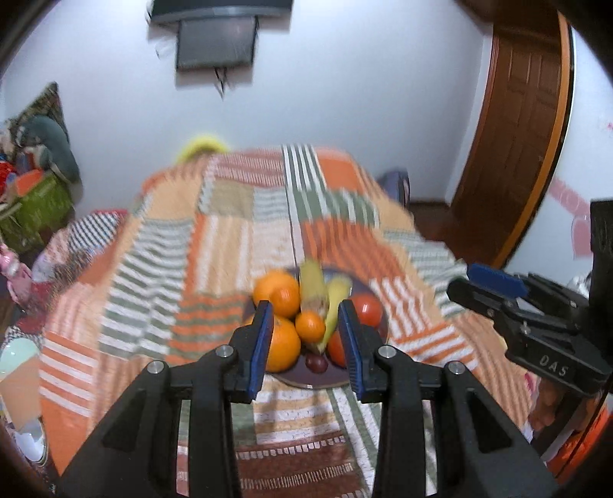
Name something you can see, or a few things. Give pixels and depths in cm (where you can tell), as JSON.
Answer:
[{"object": "wooden door", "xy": [513, 145]}, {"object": "patchwork bedspread", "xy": [238, 237], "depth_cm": 42.6}, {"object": "dark plate", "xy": [302, 381], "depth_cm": 23.1}]

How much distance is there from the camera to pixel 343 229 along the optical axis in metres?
0.485

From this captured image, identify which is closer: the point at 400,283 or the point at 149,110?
the point at 400,283

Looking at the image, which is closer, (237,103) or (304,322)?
(304,322)

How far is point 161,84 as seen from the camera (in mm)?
822

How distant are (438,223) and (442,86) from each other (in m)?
1.186

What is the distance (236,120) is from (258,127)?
13.3 centimetres

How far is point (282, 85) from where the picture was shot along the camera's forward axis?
105.6 centimetres

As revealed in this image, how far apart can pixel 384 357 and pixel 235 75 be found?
4.370 feet

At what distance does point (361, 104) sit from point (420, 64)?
0.593 m

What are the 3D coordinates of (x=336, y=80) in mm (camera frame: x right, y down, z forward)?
(163, -960, 1112)

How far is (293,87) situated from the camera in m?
1.079

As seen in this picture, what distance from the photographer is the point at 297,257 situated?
1.326 feet

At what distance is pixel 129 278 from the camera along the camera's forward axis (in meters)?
0.289

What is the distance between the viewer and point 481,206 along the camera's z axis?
1.639 meters

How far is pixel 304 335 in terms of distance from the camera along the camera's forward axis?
0.782ft

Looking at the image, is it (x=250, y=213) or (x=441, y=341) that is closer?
(x=441, y=341)

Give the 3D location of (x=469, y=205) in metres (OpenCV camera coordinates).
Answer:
(1.473, -0.378, 1.764)
